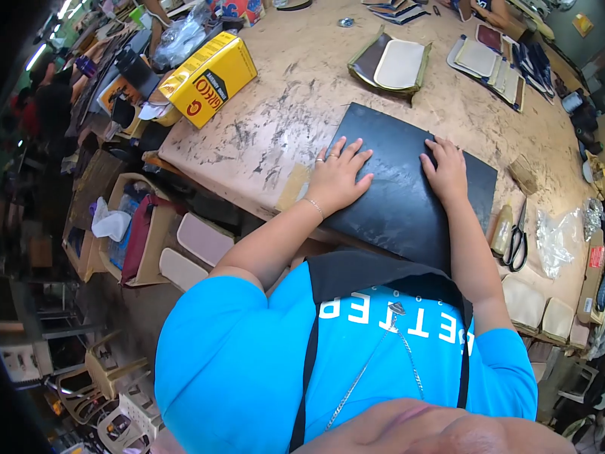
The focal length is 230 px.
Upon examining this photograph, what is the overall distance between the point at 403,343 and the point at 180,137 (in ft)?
2.27

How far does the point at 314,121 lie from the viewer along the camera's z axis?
20.20 inches

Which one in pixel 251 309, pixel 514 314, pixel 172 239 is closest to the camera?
pixel 251 309

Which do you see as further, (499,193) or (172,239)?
(172,239)

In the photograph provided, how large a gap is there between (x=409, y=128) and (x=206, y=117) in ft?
1.69

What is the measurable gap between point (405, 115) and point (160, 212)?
80.2 centimetres

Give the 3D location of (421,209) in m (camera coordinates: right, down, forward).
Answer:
(0.243, -0.035, 0.433)

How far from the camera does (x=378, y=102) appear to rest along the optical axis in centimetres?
49.5

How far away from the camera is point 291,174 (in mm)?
504

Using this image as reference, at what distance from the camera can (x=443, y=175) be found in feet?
1.29

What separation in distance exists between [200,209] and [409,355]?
1.27m

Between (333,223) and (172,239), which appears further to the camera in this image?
(172,239)

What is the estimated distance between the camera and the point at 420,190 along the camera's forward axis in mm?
442

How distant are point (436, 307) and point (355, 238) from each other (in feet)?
0.79

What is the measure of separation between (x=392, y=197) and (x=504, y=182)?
33.6 cm

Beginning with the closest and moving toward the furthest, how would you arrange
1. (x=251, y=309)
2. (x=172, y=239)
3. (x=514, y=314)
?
(x=251, y=309)
(x=514, y=314)
(x=172, y=239)

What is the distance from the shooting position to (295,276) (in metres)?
0.34

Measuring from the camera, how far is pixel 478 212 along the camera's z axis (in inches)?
16.14

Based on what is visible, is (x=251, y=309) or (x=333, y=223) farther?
(x=333, y=223)

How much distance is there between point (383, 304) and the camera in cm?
25.2

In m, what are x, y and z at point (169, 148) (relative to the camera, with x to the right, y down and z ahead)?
(-0.390, -0.220, 0.567)

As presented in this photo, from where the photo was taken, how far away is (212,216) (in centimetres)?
123.6

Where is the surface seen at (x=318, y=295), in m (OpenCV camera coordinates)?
(0.018, 0.079, 0.258)
